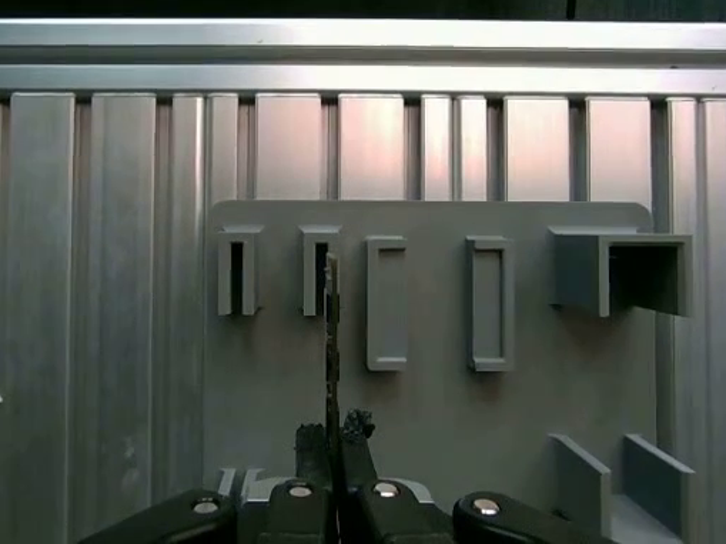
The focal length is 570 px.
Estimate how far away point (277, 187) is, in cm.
26.7
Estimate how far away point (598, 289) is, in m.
0.223
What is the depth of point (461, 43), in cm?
26.9
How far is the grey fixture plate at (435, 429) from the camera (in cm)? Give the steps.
True size ≈ 20.7 cm
Edges: (206, 352), (653, 356)
Size in pixels = √((653 − 206)² + (356 − 352)²) = 447 px
Distance from the camera = focal length × true size ÷ size in pixels = 570 × 20.7 ÷ 447 = 26.4 cm
